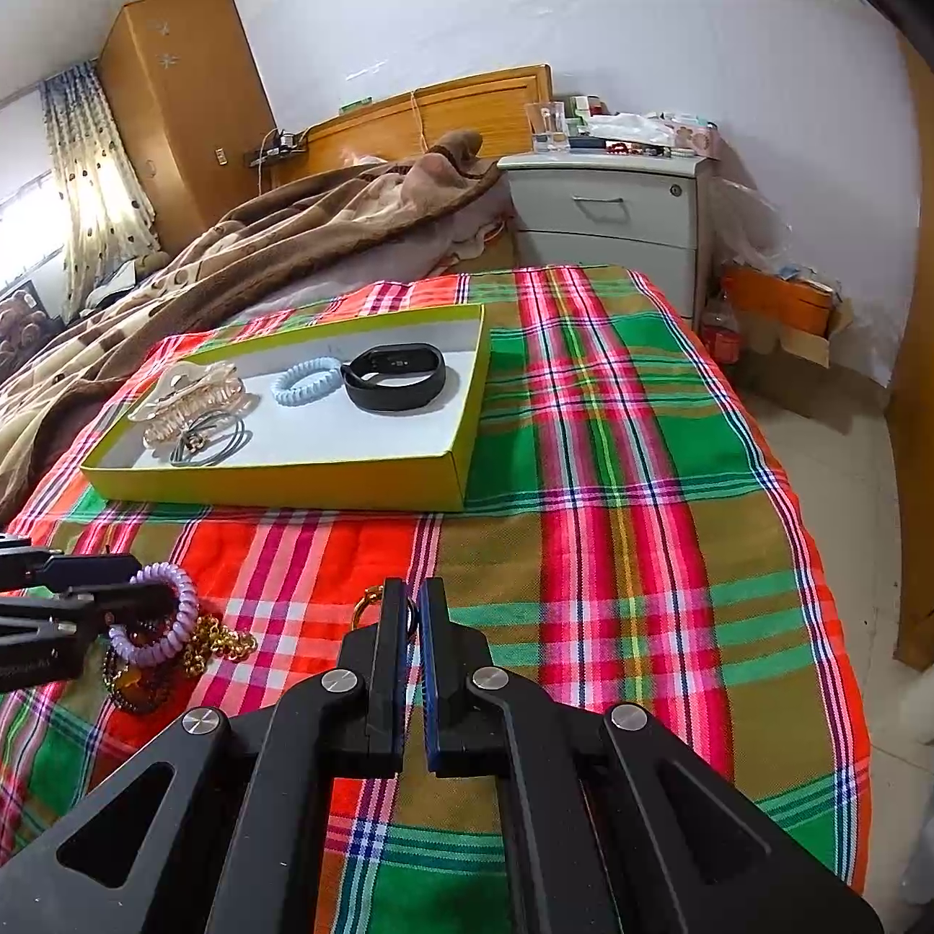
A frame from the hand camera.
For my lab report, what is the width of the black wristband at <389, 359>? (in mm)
About 61 mm across.
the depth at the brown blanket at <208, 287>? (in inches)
Its depth is about 23.8 in.
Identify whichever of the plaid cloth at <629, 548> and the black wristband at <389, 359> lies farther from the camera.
My answer is the black wristband.
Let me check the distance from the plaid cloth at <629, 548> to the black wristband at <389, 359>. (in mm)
Just about 189 mm.
